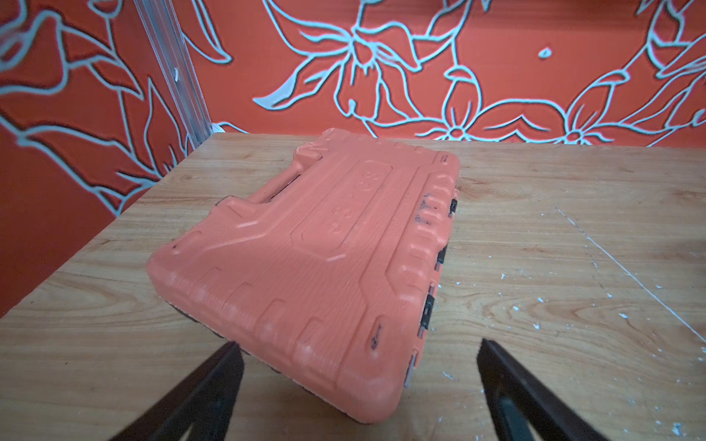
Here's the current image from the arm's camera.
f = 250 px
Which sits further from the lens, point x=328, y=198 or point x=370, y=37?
point x=370, y=37

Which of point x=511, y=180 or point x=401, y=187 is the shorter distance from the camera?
Should be point x=401, y=187.

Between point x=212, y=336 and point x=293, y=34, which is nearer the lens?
Looks like point x=212, y=336.

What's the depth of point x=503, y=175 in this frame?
Looks like 373 mm.

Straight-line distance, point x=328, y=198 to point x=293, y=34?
Close to 303 mm.

